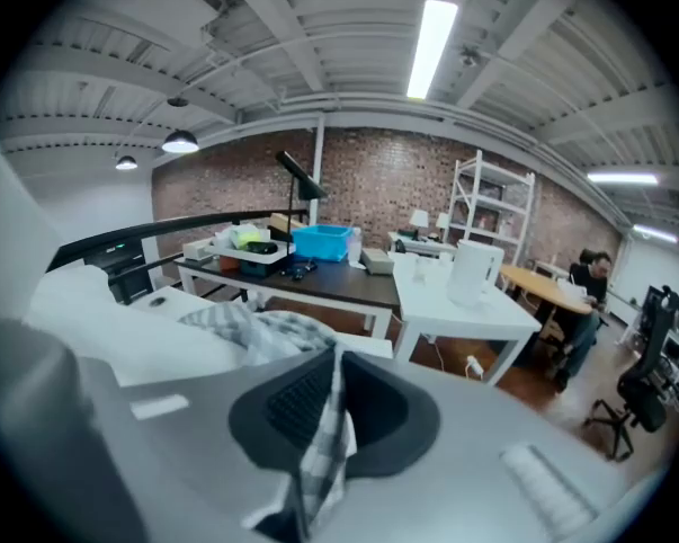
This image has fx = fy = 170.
Prompt: Given point column 458, row 221 and point column 445, row 328, return the one farther from the camera. Reply in plain English.
Response: Looks like point column 458, row 221.

Prompt: How far away from the viewer does point column 413, row 139 sit in m? Reply in plain English.
Response: I'd say 2.07 m.

Prompt: Camera distance of point column 483, row 223 in m? Reply in plain English.
Response: I'd estimate 1.84 m.

Prompt: whats closer to the camera point column 226, row 135 or point column 321, row 193
Reply in plain English.
Response: Going with point column 321, row 193.

Prompt: Taking depth into account, what's the distance between point column 445, row 328 and point column 226, row 135 in m? Reply in plain English.
Response: My estimate is 4.49 m.

Prompt: Along the viewing direction, how far away is point column 378, row 181 in m? Reply in plain English.
Response: I'd say 2.39 m.

Prompt: Say how far point column 458, row 221 is from point column 483, row 223. In m, please. Reply in plain English.
Response: Just about 0.47 m.

